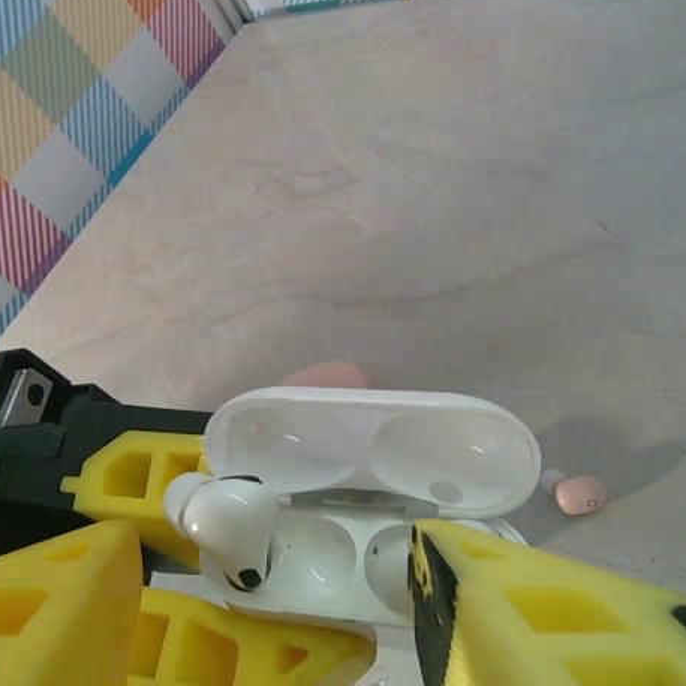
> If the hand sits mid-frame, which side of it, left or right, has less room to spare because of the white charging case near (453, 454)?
Right.
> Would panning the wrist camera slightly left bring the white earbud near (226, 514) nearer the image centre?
Yes.
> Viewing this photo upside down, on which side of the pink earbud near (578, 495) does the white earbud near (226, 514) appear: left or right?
Right.
